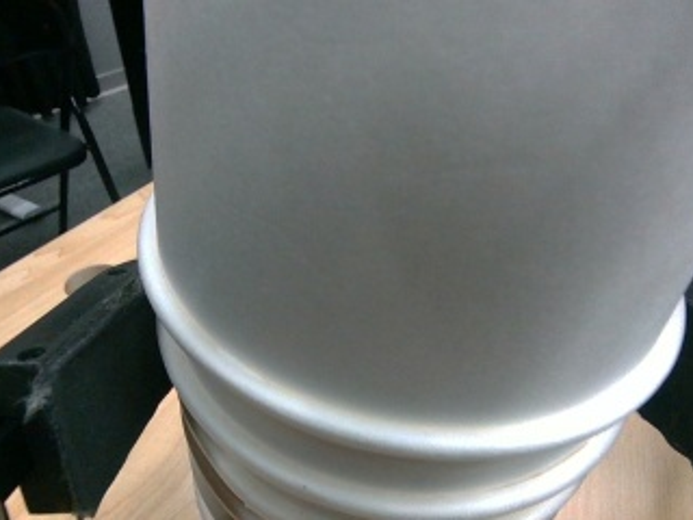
1. How far is the top cup located at (x=429, y=204) away from the surface at (x=678, y=395) (inches)?
2.6 inches
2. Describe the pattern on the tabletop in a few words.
light wood grain
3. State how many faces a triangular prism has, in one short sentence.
A triangular prism has five faces.
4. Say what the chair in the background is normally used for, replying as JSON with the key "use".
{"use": "sitting on"}
5. From this vantage point, how far off is the surface at (x=514, y=466) (inches)?
2.0 inches
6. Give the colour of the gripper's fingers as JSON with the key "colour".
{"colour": "black"}
